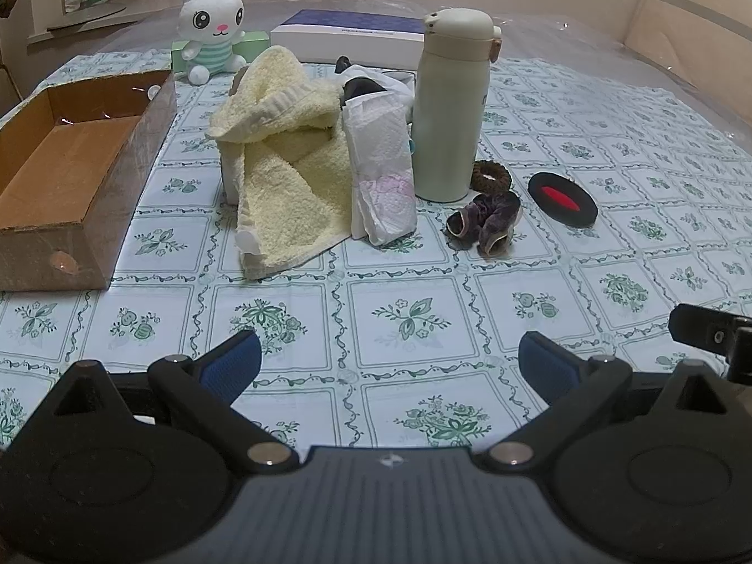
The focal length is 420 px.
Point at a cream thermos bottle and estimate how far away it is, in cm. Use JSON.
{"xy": [461, 40], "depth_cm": 31.3}
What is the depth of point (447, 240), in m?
0.355
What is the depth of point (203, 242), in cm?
31.9
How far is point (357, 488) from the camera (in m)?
0.052
